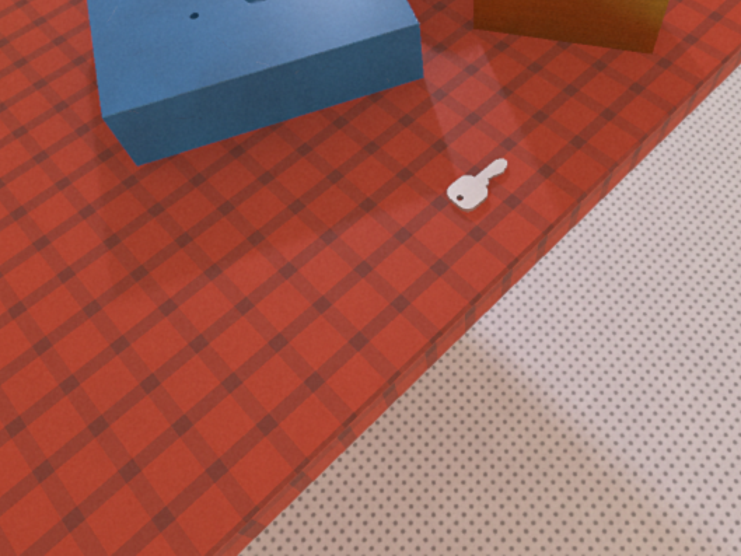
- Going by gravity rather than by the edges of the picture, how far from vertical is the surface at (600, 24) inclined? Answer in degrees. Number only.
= 0
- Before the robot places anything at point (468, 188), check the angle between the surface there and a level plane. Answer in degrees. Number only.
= 1
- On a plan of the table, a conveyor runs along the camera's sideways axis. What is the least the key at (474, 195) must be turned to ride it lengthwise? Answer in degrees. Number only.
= 41
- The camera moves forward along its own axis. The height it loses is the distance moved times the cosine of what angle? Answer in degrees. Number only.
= 28
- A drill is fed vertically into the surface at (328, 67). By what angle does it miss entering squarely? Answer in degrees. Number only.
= 90
